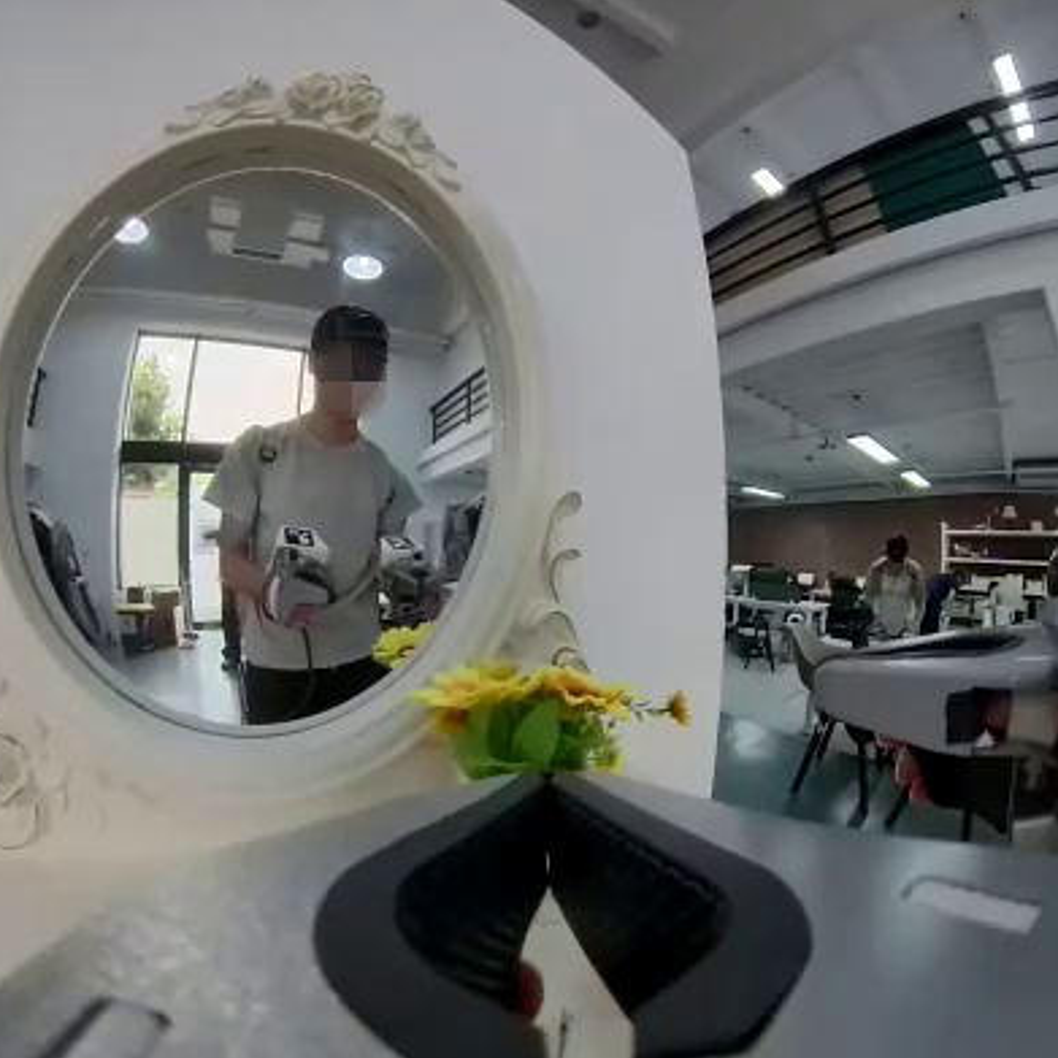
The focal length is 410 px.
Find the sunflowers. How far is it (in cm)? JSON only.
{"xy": [523, 710], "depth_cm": 29.2}
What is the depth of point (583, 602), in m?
0.455
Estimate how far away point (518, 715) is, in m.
0.291
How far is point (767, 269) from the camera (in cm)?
224.4
